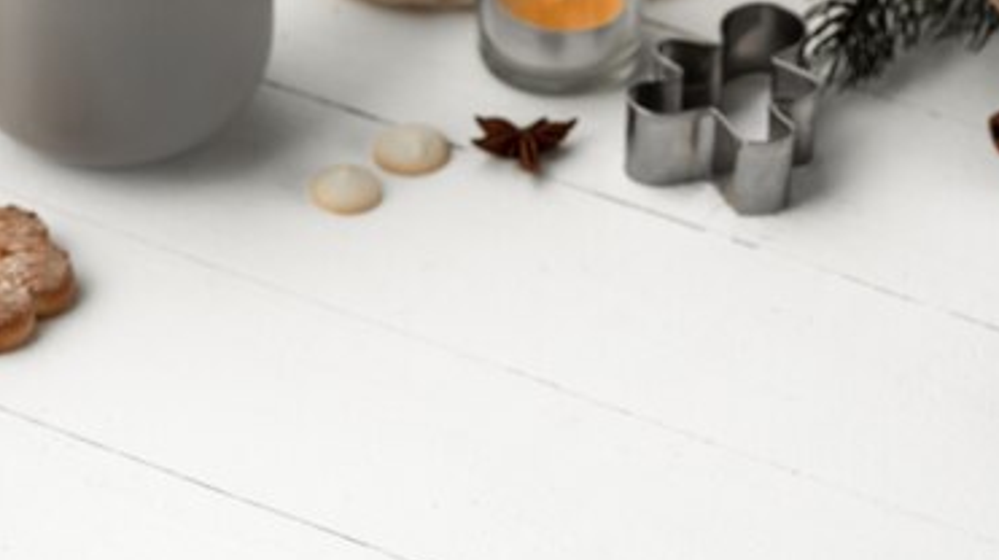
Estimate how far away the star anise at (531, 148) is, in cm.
110.4
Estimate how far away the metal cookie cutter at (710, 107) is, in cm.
109.4
